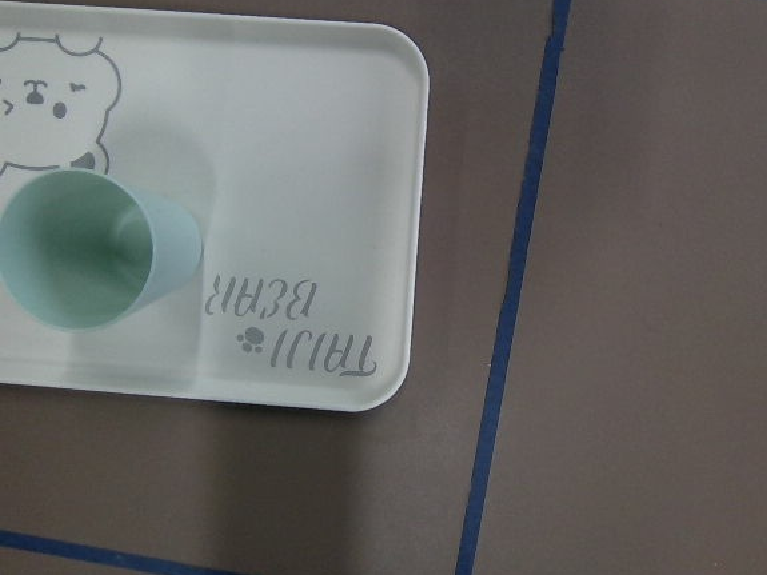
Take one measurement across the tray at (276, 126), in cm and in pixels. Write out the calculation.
True span ≈ 22.5 cm
Edges: (193, 398), (216, 15)
Apparent span = √((216 - 193)² + (398 - 15)²) = 384 px
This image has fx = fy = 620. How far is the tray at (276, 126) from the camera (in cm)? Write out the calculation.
Depth = focal length × true span / apparent span = 620 × 22.5 / 384 = 36.3 cm
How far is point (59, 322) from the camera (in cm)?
29.6
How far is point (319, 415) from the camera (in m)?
0.371
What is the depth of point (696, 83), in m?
0.357
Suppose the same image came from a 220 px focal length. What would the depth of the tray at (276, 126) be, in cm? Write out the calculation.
Depth = focal length × true span / apparent span = 220 × 22.5 / 384 = 12.9 cm
